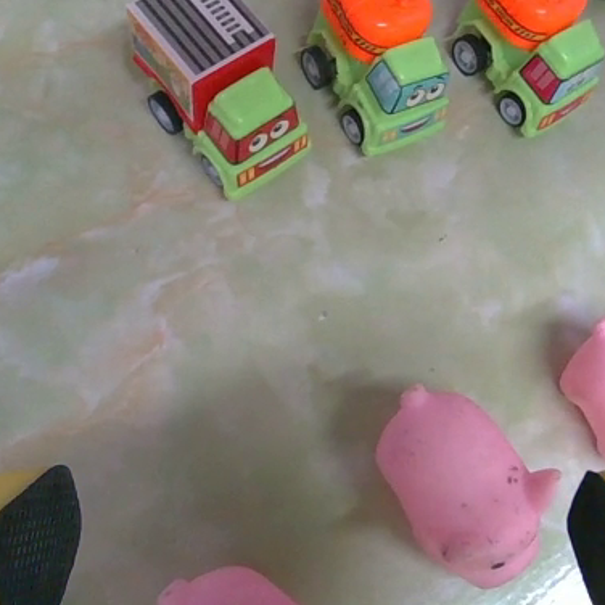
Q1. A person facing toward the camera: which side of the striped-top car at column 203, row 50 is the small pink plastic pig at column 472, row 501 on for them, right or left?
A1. left

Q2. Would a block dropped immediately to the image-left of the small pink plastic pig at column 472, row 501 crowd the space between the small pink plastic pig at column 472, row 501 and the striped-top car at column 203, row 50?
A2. yes

